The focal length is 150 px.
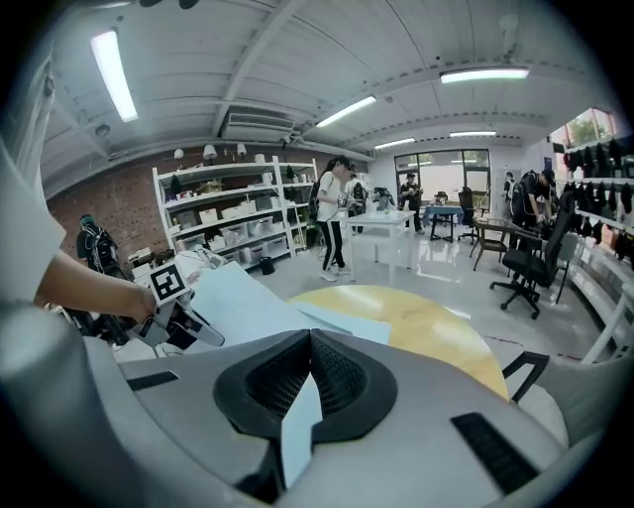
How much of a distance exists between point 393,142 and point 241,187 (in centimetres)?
394.9

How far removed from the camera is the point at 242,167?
201.9cm

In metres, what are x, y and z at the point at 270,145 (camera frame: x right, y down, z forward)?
(-0.937, -2.313, 2.644)

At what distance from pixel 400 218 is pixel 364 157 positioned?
4.12 meters

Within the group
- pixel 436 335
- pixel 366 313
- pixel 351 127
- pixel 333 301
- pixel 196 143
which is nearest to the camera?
pixel 436 335

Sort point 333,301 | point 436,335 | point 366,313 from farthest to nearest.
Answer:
1. point 333,301
2. point 366,313
3. point 436,335

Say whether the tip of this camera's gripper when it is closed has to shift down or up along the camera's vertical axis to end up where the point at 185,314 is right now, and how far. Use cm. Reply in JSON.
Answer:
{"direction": "down", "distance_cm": 5.3}

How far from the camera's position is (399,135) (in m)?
3.12

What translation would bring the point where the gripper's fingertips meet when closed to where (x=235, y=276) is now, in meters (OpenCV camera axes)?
(-0.233, 0.006, 0.308)

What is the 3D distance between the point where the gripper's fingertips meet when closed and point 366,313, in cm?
33.6

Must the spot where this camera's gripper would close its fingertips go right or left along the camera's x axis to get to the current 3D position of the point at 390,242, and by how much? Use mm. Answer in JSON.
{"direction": "right", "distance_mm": 716}

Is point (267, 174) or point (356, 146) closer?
point (267, 174)

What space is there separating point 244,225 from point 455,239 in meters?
4.11

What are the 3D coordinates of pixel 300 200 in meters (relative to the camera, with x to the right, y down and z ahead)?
(-0.341, -1.234, 3.208)

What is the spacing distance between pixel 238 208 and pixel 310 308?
2.35 m

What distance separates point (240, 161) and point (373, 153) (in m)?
4.35

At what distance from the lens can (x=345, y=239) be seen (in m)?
3.47

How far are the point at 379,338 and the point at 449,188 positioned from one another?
568.8 centimetres

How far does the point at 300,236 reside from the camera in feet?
9.88

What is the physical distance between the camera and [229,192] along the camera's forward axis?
1.96 m

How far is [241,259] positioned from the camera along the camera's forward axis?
7.800 ft

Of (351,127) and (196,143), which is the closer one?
(196,143)

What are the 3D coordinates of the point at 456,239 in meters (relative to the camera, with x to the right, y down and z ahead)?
(2.987, -0.362, 2.511)

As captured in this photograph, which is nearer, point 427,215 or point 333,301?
point 333,301

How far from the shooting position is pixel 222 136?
6.567ft

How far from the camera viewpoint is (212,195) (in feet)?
6.02

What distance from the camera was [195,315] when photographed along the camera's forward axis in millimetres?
259
